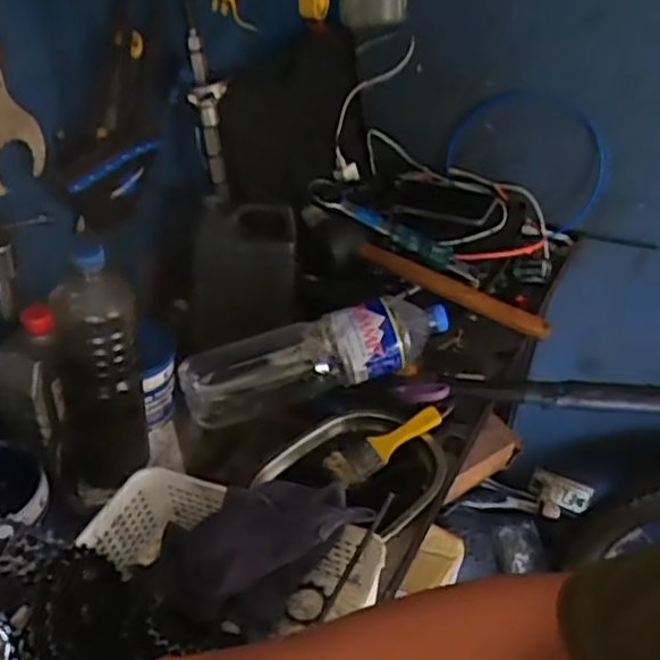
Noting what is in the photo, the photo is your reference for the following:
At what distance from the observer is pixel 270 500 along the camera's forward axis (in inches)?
23.78

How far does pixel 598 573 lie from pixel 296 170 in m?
0.76

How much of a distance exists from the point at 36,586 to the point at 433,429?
1.413 feet

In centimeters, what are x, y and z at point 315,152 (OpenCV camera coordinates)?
(-2.1, -25.5, 104.1)

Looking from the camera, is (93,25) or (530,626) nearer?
(530,626)

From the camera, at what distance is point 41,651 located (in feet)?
1.73

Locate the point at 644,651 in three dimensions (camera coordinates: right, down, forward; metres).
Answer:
(0.143, 0.147, 0.325)

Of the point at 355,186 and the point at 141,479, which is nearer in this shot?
the point at 141,479

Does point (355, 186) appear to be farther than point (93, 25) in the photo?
Yes

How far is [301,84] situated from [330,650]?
837 mm

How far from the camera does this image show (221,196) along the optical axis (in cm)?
86.2

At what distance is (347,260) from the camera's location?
95.8cm

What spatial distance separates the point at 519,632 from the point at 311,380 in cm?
43.7

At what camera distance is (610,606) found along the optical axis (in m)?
0.34

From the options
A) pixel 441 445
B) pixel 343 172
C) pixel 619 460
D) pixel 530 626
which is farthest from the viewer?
pixel 619 460

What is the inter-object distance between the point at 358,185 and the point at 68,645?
2.502 feet

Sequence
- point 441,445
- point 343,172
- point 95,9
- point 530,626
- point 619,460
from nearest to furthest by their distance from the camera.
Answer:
point 530,626 → point 95,9 → point 441,445 → point 343,172 → point 619,460

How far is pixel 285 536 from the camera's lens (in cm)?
56.9

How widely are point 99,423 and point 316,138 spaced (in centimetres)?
54.5

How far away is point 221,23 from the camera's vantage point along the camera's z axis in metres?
0.88

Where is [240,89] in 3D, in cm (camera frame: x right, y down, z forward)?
(-11.6, -31.2, 93.8)

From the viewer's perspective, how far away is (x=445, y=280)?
0.90 meters

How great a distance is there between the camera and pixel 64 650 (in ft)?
1.79
